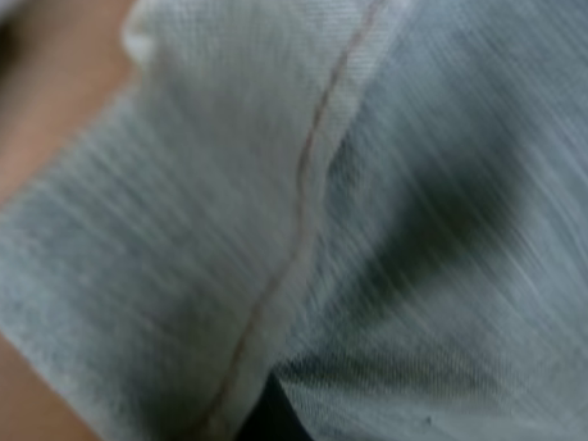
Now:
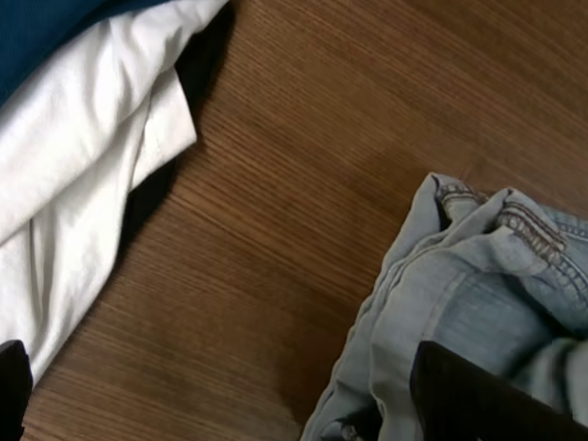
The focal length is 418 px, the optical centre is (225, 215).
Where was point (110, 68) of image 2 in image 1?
out of view
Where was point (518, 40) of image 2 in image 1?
out of view
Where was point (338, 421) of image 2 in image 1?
out of view
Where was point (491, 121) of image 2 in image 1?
out of view
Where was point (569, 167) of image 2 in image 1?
out of view
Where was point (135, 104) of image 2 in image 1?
out of view
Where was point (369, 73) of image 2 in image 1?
out of view
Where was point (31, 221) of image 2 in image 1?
out of view
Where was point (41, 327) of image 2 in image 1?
out of view
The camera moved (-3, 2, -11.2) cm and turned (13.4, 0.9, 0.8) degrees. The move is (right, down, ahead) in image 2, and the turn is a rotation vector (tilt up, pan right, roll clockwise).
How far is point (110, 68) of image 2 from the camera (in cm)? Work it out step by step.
Same point in image 1: out of view, so can't triangulate
Estimated depth ≈ 15.3 cm
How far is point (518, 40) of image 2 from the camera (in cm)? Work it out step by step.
Same point in image 1: out of view, so can't triangulate
Estimated depth ≈ 21.3 cm
